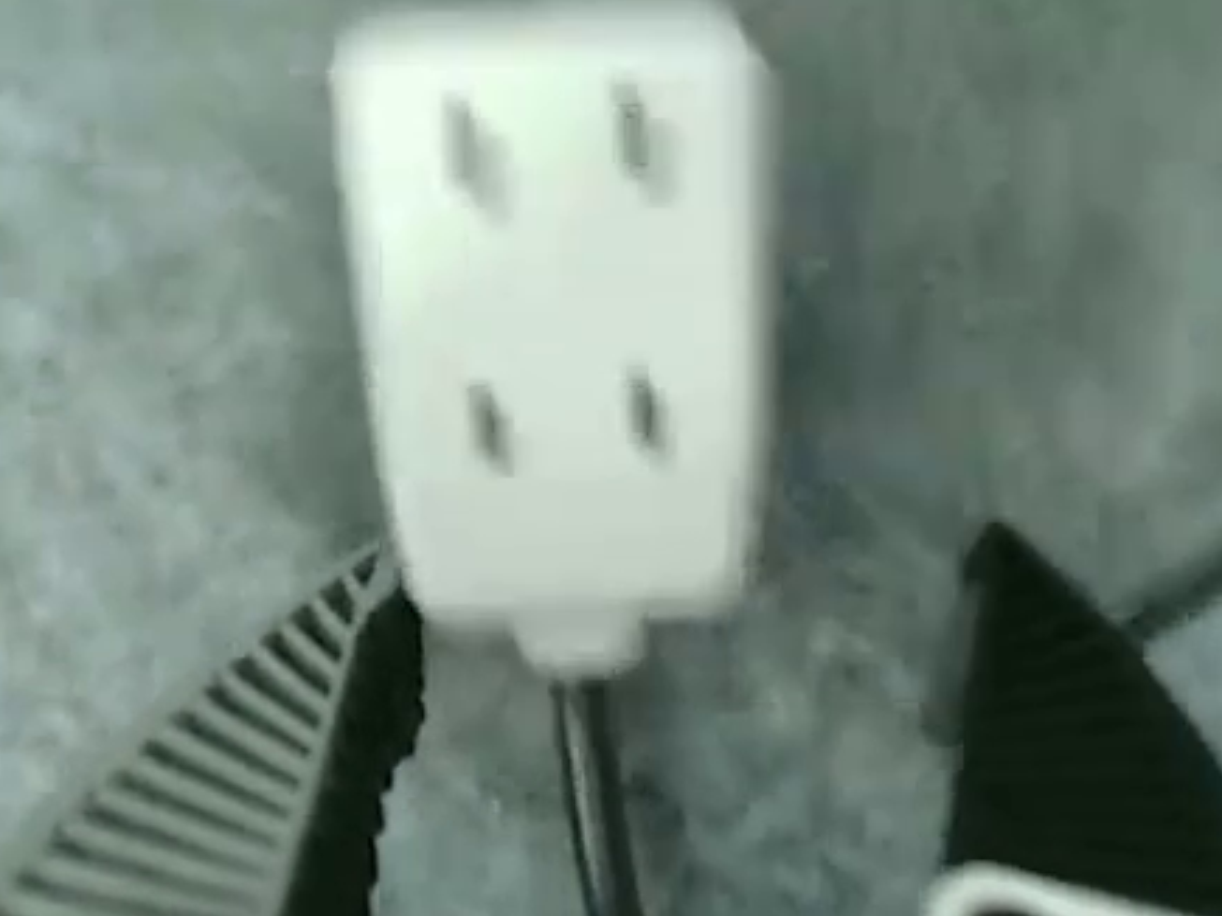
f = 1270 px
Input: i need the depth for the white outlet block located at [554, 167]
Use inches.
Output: Along the camera's viewing axis, the white outlet block located at [554, 167] is 3.6in out.
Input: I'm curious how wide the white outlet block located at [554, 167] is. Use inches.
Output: The estimated width of the white outlet block located at [554, 167] is 1.2in.
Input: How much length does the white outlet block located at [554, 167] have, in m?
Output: Lengthwise, the white outlet block located at [554, 167] comes in at around 0.056m.
